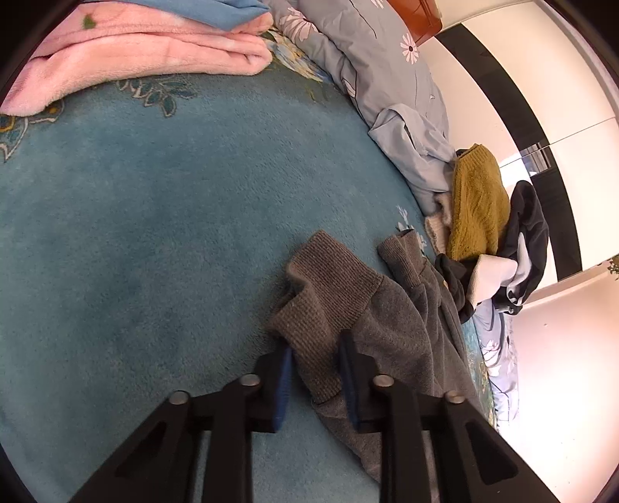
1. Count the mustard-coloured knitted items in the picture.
There is one mustard-coloured knitted item.
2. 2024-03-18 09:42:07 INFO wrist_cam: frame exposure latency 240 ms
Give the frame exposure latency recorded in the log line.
240 ms
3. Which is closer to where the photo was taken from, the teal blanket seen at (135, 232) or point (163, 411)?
point (163, 411)
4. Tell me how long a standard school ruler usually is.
A standard school ruler is usually 30 centimetres long, or about 12 inches.
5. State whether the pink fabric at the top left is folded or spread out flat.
The pink fabric is folded.
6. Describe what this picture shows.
A black two-fingered gripper is over a grey garment on a teal bed cover, with other clothes and bedding around it and glossy white and black panels behind.
